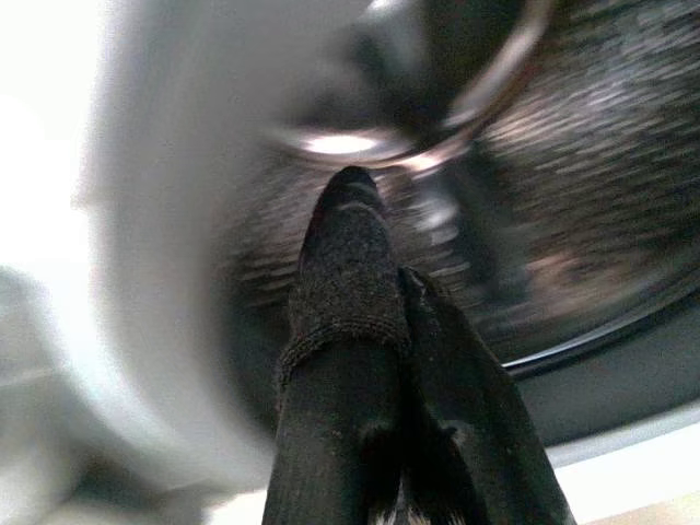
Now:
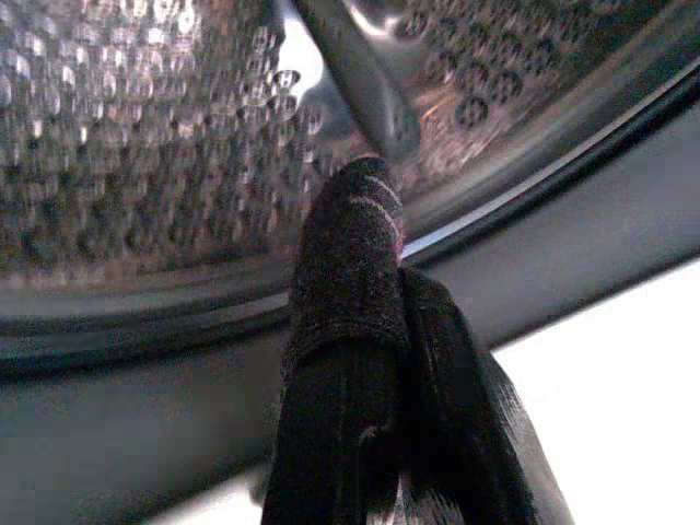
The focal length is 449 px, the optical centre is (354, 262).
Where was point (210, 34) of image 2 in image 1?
[393, 190]
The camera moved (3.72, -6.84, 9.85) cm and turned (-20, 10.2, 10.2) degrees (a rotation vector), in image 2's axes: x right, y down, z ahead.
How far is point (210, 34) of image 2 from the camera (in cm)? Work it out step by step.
Match in image 1: (393, 190)
Lens distortion: small
Corrected for the turn = (393, 190) rotated by (20, -10.2, -10.2) degrees = (282, 13)
Disparity in x = 282 − 210 = 72 px
Pixels from centre = 282 − 354 = -72 px
Depth = (focal length × move right − pixels from centre × move ahead) ÷ disparity = (449 × 3.72 − (-72) × 9.85) ÷ 72 = (1670.28 − (-709.2)) ÷ 72 = 2379.48 ÷ 72 = 33.0 cm
